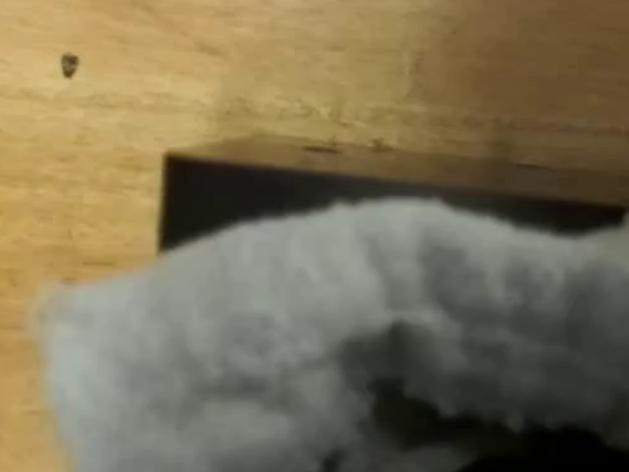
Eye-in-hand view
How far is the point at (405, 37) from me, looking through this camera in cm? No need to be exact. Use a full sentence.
Along the camera's viewing axis, the point at (405, 37) is 25 cm out.
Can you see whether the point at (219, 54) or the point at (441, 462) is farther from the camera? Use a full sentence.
Of the point at (219, 54) and the point at (441, 462), the more remote from the camera is the point at (219, 54).
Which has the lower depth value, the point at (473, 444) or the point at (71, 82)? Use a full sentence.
The point at (473, 444) and the point at (71, 82) differ in depth, and the closer of them is the point at (473, 444).
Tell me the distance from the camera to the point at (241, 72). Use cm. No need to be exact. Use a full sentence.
The point at (241, 72) is at a depth of 25 cm.
